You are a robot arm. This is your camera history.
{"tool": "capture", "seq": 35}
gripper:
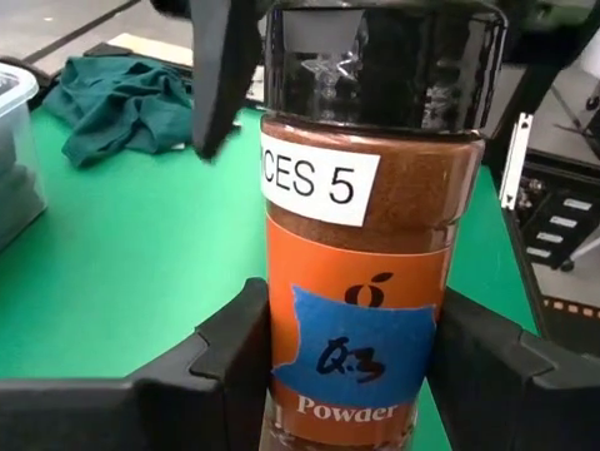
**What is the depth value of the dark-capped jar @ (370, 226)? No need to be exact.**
7 centimetres

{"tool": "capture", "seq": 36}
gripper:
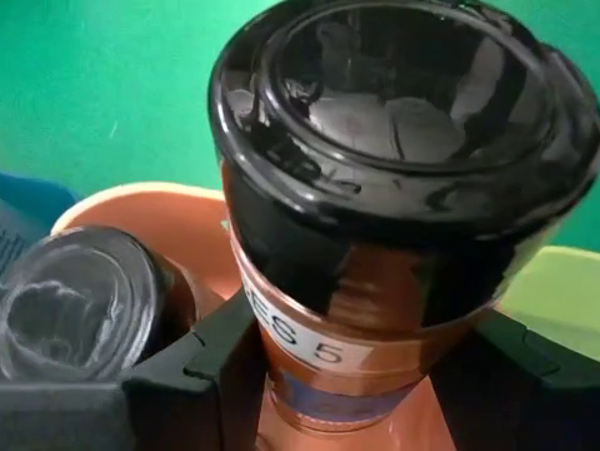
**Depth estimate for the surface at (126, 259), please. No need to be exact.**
9 centimetres

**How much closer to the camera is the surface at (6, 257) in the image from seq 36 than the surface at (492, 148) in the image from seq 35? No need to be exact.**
52 centimetres

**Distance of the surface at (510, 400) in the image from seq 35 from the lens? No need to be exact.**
6 centimetres

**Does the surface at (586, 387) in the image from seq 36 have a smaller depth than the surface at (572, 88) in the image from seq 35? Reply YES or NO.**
YES

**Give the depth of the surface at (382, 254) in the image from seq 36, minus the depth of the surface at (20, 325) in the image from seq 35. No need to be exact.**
-31 centimetres

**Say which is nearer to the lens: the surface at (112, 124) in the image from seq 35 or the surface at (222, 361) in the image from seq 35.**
The surface at (222, 361) in the image from seq 35

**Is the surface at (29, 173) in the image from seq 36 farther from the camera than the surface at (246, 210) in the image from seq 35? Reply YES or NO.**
NO

